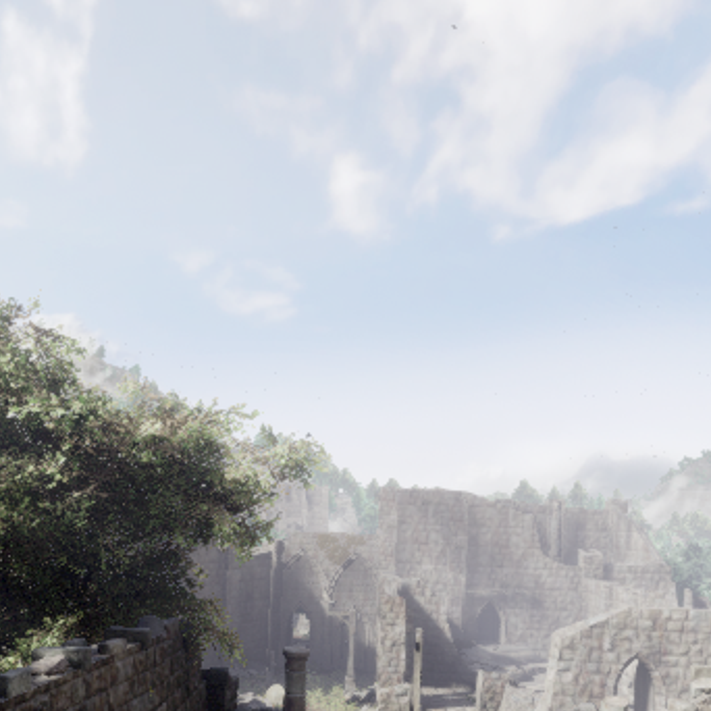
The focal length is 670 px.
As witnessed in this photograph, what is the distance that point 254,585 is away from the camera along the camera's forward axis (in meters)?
44.2

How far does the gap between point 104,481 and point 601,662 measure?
23.7 metres

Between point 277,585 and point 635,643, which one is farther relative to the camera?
point 277,585

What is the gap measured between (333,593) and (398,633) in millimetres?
15786

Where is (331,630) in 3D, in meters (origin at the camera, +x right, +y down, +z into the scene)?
(-1.73, 20.31, 45.37)

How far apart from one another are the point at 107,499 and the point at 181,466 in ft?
6.00

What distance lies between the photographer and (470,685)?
117 ft

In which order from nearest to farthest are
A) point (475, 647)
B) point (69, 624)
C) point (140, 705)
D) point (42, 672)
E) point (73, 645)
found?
point (42, 672) → point (73, 645) → point (140, 705) → point (69, 624) → point (475, 647)

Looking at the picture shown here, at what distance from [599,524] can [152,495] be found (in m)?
52.1

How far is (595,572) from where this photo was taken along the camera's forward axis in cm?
4636

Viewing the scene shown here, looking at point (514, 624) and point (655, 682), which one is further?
point (514, 624)

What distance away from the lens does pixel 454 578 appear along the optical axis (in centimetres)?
4633

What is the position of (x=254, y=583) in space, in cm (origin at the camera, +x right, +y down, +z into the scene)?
(-712, 1636, 4419)

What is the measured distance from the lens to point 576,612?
45931 mm

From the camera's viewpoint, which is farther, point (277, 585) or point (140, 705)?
point (277, 585)

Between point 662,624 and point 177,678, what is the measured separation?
2222 cm

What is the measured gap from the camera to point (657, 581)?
46.4 metres

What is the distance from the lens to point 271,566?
151 ft

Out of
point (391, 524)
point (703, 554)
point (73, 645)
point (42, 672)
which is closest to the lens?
point (42, 672)

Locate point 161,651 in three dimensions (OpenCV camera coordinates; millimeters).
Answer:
(-3895, 6009, 12180)

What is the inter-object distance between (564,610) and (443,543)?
31.2ft

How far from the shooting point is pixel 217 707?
15.9 meters

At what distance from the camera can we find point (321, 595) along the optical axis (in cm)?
4611
